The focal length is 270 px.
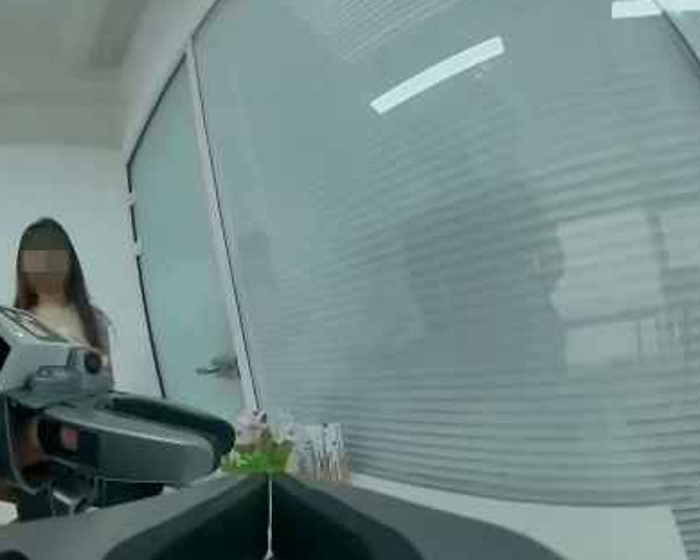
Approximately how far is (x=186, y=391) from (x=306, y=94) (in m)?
1.207

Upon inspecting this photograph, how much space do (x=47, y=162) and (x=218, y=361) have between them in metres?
1.642

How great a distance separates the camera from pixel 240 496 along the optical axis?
71 mm

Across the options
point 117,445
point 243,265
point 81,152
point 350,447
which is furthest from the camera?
point 81,152

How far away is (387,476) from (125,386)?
1.383 metres

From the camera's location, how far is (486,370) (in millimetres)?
425

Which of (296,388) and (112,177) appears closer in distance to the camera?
(296,388)

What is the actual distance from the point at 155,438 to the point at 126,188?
1852mm

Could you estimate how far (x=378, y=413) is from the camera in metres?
0.510

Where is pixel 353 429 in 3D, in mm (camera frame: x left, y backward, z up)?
(-21, -535, -315)

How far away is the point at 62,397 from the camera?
94 mm

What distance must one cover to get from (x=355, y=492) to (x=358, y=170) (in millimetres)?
538

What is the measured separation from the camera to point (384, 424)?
502mm

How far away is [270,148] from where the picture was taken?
25.60 inches

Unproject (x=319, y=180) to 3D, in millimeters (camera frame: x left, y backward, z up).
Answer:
(58, -581, 211)

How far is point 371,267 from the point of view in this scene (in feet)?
1.733

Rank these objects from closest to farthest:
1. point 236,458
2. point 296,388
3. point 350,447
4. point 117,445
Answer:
point 117,445, point 236,458, point 350,447, point 296,388

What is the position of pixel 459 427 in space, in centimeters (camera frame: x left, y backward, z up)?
(-20.2, -43.5, -24.3)

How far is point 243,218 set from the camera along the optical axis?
2.333ft

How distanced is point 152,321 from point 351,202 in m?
1.306

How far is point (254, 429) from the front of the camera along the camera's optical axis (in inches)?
16.68

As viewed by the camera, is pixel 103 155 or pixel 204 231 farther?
pixel 103 155

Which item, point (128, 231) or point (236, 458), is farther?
point (128, 231)
